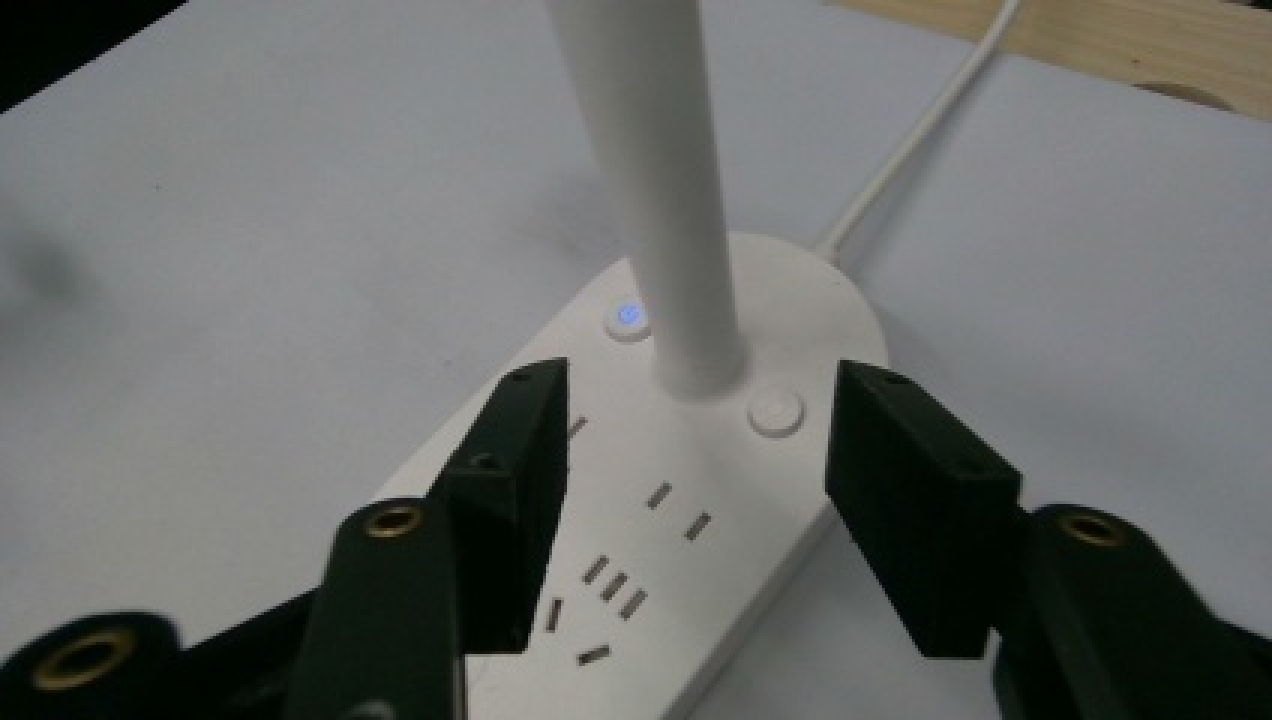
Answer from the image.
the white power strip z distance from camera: 161 millimetres.
